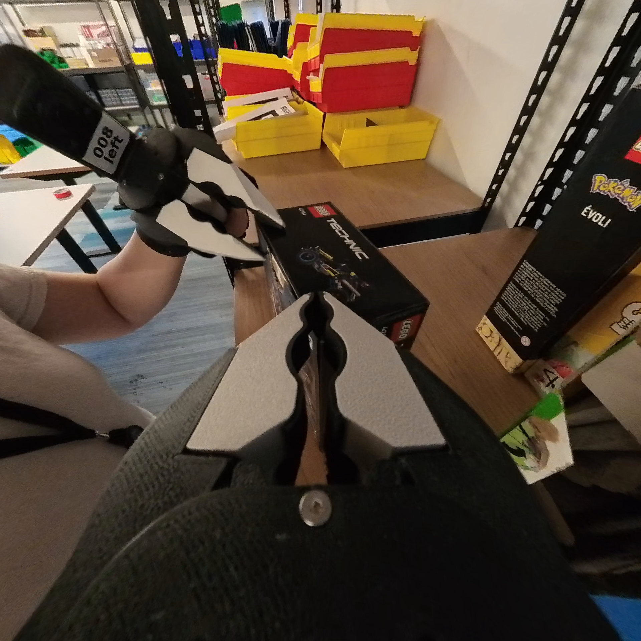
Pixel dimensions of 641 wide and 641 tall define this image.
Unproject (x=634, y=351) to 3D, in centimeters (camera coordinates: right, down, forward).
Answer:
(18.1, 1.8, 15.5)

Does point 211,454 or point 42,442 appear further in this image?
point 42,442

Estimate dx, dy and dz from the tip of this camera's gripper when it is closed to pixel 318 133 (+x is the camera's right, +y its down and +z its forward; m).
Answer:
(-0.004, -0.605, 0.735)

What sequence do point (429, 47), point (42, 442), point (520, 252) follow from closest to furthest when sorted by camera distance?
point (42, 442)
point (520, 252)
point (429, 47)

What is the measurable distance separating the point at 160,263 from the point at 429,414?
1.235 feet

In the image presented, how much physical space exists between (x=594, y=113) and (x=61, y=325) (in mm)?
820

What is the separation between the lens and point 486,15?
57.2 cm

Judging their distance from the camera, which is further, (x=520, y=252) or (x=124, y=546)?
(x=520, y=252)

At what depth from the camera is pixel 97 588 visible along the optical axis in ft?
0.135

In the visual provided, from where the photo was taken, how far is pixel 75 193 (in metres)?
1.806

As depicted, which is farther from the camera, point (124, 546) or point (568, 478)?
point (568, 478)

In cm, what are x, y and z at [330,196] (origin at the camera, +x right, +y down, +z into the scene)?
(2.6, -31.4, 68.2)

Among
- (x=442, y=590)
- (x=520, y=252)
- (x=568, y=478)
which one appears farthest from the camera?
(x=520, y=252)

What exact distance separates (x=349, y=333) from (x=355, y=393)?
0.029 meters

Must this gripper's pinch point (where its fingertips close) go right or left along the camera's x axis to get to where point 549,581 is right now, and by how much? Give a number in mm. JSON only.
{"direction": "right", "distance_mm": 39}

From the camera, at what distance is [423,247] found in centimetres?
51.6

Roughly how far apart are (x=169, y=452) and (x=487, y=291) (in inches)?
19.08

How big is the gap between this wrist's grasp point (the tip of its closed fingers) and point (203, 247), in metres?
0.110

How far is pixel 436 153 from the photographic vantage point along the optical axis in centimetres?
79.9

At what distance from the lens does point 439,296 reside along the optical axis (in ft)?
1.399

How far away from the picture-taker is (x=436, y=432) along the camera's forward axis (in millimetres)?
67

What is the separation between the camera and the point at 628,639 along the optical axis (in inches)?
5.40

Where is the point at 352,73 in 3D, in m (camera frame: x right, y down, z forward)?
(0.090, -0.704, 0.767)

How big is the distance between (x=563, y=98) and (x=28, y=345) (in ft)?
2.764

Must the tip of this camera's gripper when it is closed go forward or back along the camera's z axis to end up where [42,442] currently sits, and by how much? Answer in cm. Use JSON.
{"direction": "forward", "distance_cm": 8.8}

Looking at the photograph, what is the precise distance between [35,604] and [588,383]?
42.5cm

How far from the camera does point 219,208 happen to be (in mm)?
250
